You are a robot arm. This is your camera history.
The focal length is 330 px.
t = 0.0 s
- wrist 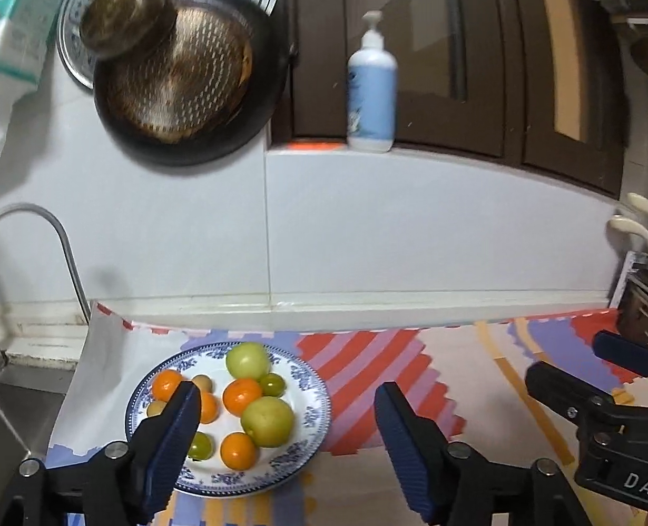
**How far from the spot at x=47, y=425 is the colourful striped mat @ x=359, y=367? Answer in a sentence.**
The distance separating the colourful striped mat @ x=359, y=367 and the spot at x=47, y=425 is roughly 17 inches.

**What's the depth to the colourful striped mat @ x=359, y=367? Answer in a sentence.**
Measured from the camera, the colourful striped mat @ x=359, y=367 is 15 inches away.

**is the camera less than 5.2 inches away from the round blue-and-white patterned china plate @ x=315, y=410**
no

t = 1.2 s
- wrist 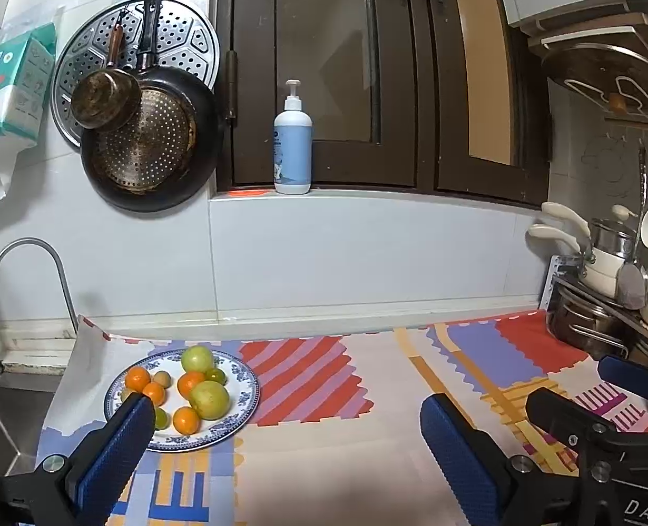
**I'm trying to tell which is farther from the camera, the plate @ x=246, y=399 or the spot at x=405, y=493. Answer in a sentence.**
Of the plate @ x=246, y=399 and the spot at x=405, y=493, the more remote from the camera is the plate @ x=246, y=399.

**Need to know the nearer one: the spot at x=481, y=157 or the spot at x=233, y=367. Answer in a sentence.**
Between the spot at x=481, y=157 and the spot at x=233, y=367, the one more in the foreground is the spot at x=233, y=367.

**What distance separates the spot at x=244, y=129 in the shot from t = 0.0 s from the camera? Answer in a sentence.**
Seen from the camera, the spot at x=244, y=129 in the shot from t = 0.0 s lies at a depth of 13 inches.

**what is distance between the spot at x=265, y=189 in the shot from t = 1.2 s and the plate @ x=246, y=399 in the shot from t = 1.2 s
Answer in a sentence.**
The spot at x=265, y=189 in the shot from t = 1.2 s and the plate @ x=246, y=399 in the shot from t = 1.2 s sit about 13 inches from each other.

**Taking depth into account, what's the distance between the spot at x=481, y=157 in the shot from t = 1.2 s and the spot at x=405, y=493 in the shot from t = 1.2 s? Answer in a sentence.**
distance from the spot at x=481, y=157 in the shot from t = 1.2 s to the spot at x=405, y=493 in the shot from t = 1.2 s is roughly 25 inches

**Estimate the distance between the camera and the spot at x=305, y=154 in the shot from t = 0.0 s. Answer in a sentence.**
Relative to the camera, the spot at x=305, y=154 in the shot from t = 0.0 s sits at a depth of 14 inches.

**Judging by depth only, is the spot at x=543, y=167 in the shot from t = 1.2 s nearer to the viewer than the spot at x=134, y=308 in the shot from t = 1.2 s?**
no

